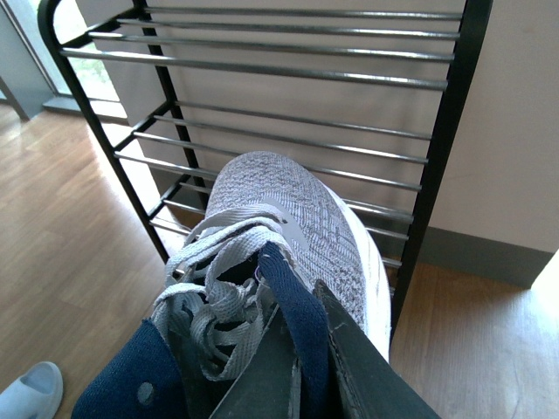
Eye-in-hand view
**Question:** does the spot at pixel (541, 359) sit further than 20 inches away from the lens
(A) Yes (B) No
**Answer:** (A)

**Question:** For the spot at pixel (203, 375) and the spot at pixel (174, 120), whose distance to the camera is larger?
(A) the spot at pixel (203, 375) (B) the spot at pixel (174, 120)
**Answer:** (B)

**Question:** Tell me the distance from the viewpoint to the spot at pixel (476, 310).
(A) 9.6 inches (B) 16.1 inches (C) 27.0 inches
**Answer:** (C)

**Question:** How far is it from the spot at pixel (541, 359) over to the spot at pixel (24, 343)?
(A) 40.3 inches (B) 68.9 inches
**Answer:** (A)

